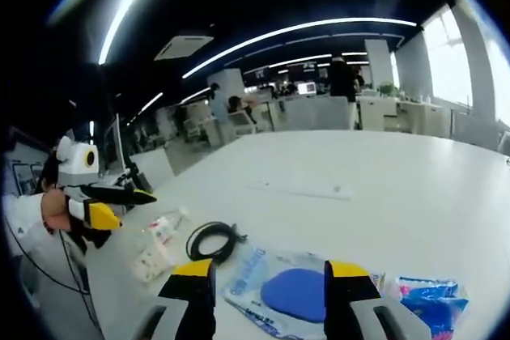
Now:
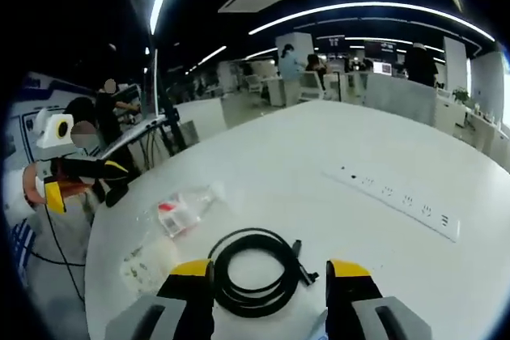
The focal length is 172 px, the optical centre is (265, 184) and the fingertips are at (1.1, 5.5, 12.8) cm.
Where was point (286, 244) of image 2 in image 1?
[237, 235]
